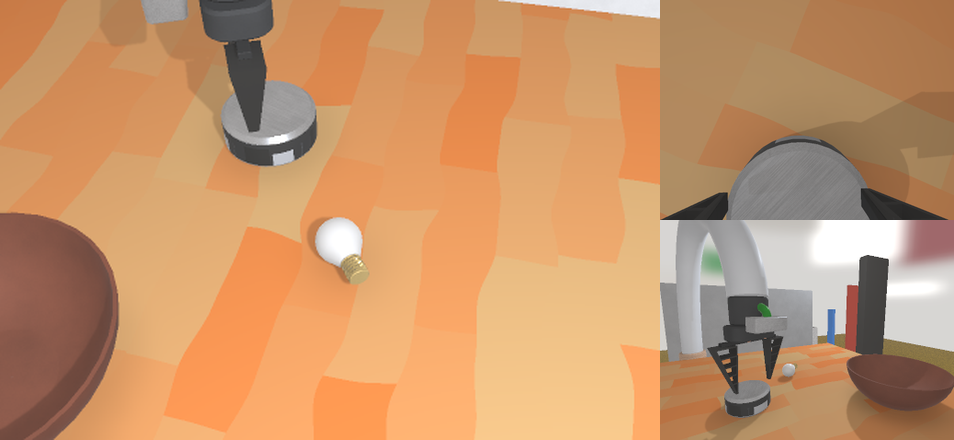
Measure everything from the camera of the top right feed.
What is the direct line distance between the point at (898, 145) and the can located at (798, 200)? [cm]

8.5 cm.

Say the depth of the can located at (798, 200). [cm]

12.0 cm.

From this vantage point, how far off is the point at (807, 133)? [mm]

154 mm.

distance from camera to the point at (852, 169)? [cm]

12.3 cm.

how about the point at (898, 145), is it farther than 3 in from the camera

Yep.

